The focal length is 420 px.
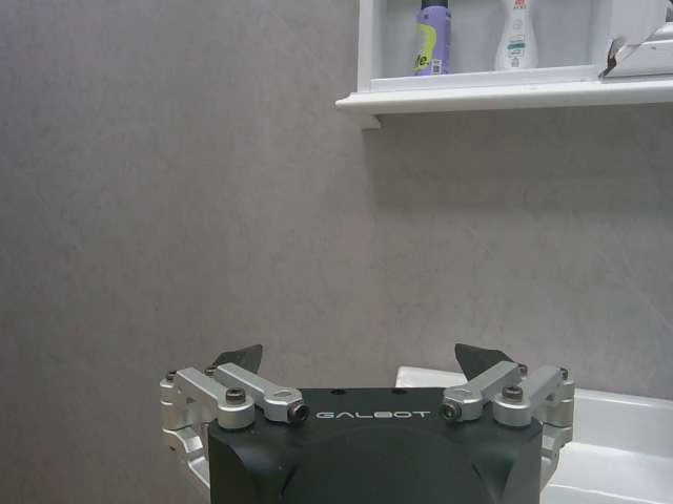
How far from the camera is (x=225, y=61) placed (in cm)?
69.2

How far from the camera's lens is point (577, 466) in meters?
0.506

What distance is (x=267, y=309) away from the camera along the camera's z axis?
71.6 cm

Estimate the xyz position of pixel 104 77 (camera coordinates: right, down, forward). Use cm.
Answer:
(-43.9, -34.0, 76.8)

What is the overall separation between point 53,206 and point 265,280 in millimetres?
502

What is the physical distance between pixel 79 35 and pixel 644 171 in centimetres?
97.0

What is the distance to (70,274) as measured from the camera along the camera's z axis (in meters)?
0.847

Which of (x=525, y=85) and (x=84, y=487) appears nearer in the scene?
(x=525, y=85)

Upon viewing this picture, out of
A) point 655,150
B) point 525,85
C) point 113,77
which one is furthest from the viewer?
point 113,77

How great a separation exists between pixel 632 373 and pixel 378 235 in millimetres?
395

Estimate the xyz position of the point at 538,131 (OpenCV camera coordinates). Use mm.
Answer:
(271, -170, 554)

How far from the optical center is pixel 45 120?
82.2cm

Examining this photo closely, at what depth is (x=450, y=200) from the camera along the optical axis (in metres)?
0.599

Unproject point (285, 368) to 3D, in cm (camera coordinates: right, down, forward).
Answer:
(-9.2, 19.3, 71.7)

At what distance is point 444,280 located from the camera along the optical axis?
614 millimetres

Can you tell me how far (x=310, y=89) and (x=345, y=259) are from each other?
10.87 inches

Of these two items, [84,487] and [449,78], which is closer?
[449,78]

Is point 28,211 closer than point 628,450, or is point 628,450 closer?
point 628,450

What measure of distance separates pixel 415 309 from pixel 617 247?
0.282 m

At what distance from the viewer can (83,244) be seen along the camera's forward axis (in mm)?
827

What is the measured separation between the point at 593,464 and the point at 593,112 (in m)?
0.449

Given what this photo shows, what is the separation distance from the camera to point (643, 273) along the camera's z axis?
21.03 inches

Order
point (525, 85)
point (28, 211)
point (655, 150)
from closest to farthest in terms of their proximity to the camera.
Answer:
point (525, 85) < point (655, 150) < point (28, 211)
